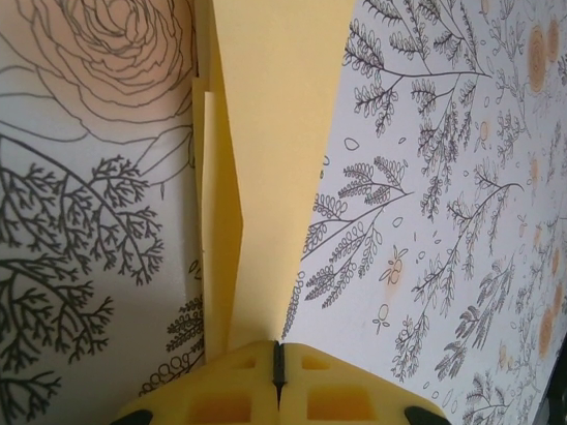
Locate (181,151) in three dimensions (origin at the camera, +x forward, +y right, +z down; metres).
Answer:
(0.077, -0.020, -0.012)

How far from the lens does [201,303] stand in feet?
0.271

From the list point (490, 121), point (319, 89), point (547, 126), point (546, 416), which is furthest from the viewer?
point (546, 416)

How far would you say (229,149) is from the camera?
7.9 centimetres

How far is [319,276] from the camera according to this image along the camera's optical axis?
0.360 feet

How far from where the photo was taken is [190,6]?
0.251 ft

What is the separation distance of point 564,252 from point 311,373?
0.359m

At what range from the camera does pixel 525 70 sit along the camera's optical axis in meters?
0.232

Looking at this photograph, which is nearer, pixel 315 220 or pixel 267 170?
pixel 267 170

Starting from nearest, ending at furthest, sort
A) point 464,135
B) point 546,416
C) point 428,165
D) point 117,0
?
point 117,0
point 428,165
point 464,135
point 546,416

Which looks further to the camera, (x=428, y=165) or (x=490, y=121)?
(x=490, y=121)

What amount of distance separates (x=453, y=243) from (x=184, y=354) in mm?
133

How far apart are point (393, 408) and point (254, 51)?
68mm

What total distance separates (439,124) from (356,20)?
6.1cm

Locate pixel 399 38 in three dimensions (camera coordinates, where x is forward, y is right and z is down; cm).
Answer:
(13.2, 3.8, -5.6)

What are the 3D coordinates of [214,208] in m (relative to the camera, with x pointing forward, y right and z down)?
(0.080, -0.014, -0.001)

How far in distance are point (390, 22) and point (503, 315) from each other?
184 mm

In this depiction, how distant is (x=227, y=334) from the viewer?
0.279ft

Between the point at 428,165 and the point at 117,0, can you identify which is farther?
the point at 428,165

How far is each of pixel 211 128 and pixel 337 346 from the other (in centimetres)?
7.5

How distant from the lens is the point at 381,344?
0.136 metres

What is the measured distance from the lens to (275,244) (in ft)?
0.296

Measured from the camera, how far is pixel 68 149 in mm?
62
